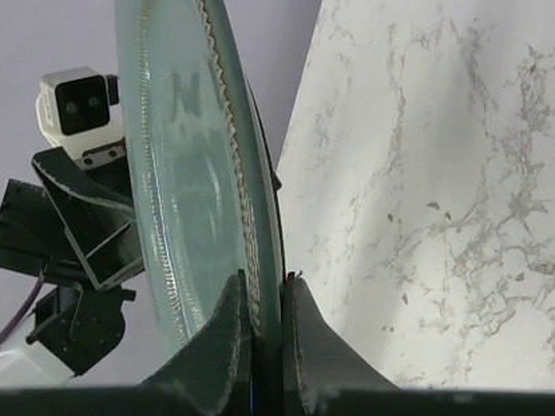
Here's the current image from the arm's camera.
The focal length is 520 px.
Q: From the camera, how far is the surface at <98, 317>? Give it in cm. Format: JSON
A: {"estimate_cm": 43.7}
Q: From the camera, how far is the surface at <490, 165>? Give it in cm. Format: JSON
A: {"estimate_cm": 42.5}
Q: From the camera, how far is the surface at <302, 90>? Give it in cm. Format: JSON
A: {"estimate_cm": 75.2}
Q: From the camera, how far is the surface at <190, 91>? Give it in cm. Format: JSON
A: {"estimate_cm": 20.2}
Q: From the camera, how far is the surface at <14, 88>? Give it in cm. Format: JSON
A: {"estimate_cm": 67.4}
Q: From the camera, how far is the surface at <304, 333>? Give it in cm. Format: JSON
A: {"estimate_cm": 9.9}
